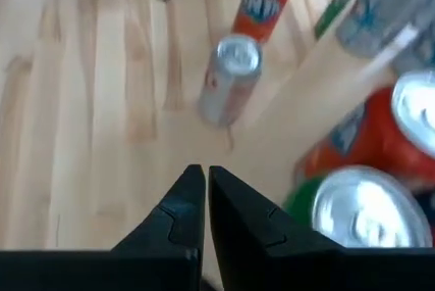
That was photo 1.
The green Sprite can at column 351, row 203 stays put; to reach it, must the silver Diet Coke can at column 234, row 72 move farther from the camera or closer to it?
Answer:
closer
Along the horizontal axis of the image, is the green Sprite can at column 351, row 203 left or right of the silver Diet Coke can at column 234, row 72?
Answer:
right
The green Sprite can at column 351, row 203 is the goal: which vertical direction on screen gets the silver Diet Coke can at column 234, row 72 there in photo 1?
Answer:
down
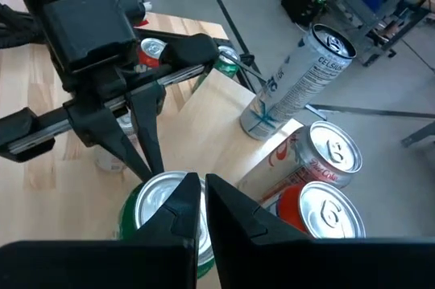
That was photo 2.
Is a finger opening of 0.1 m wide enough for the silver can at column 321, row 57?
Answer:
Yes
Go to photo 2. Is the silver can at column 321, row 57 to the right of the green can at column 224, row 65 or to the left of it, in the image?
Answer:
right
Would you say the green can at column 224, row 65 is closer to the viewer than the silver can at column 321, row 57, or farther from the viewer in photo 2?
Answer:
farther
